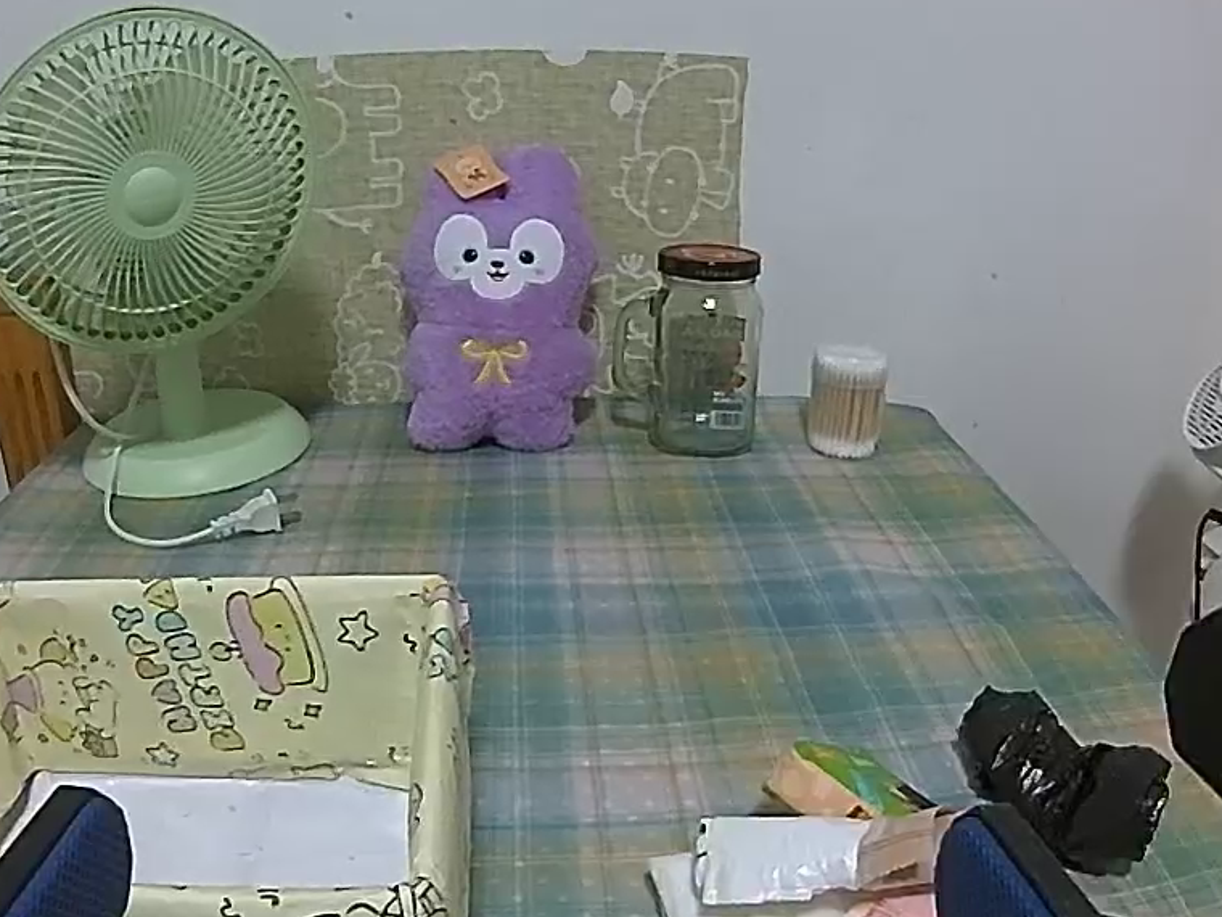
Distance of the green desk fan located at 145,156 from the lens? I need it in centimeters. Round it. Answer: 52
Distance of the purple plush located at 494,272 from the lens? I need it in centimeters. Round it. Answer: 68
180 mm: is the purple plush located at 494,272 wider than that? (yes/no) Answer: No.
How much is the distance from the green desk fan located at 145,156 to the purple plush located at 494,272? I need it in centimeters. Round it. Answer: 26
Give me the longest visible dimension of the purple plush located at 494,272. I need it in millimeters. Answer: 182
